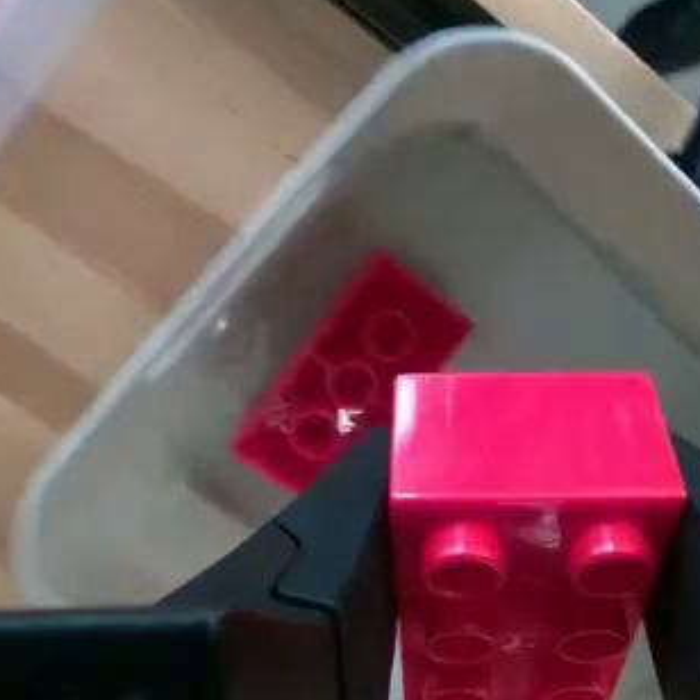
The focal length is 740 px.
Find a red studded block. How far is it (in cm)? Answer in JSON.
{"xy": [539, 494], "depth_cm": 7.8}
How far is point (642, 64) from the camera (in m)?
0.213
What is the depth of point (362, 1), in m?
0.198
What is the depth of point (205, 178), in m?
0.206
